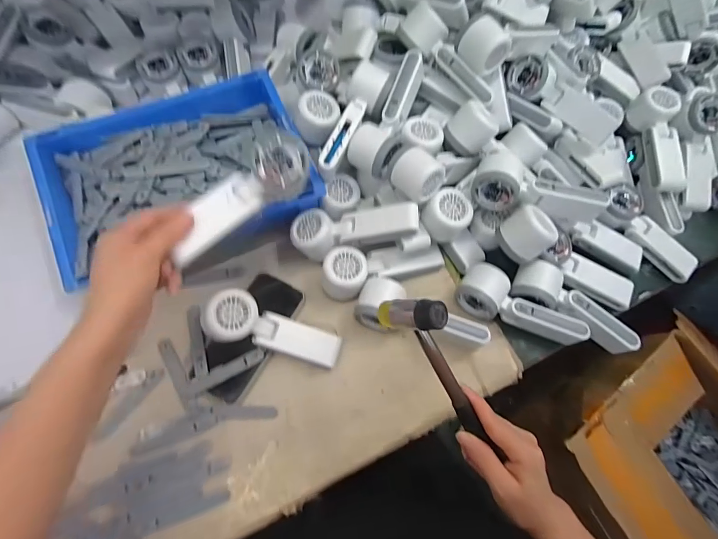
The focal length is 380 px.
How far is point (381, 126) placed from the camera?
49.0 centimetres

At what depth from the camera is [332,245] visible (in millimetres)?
494

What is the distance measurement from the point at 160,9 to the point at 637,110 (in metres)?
0.768

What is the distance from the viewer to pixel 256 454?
0.448m

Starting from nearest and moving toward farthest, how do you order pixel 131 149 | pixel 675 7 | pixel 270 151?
pixel 270 151, pixel 131 149, pixel 675 7

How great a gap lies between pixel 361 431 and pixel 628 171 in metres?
0.553

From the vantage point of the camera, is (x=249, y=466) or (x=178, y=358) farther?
(x=178, y=358)

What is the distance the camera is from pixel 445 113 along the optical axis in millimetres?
524

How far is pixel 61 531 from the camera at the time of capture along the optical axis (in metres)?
0.416

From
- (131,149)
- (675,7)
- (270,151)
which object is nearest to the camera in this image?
(270,151)

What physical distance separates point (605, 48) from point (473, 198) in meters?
0.421

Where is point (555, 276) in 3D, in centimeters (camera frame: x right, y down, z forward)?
(25.2, 0.9, 47.0)

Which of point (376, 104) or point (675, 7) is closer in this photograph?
point (376, 104)

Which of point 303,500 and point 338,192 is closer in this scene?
point 303,500

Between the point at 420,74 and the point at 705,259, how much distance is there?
48.5 centimetres

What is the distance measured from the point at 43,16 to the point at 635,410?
1.151m

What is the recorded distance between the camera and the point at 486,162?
478mm

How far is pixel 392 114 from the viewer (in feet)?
1.568

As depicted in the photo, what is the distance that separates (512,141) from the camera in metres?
0.530

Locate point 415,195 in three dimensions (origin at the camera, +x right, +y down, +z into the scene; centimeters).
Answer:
(7.1, -9.1, 45.9)

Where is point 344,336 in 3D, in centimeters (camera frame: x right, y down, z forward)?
(-1.7, 8.5, 48.8)

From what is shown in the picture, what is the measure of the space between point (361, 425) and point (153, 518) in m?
0.234

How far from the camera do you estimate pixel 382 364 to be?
47.8 cm
